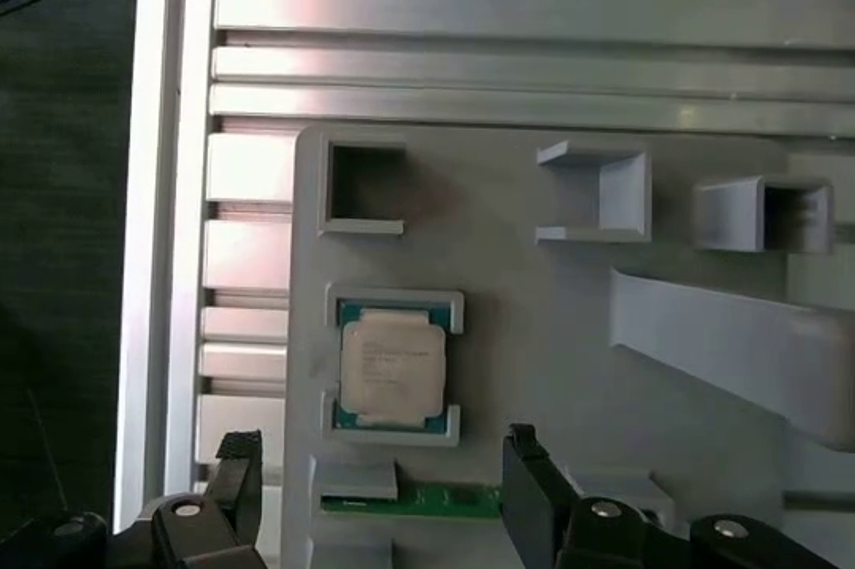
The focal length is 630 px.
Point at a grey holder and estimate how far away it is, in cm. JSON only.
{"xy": [603, 181], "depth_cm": 26.6}
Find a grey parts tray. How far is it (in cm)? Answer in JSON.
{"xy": [532, 360], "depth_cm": 26.9}
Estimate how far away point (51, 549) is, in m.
0.093
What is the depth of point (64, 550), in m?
0.093
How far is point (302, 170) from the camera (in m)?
0.276
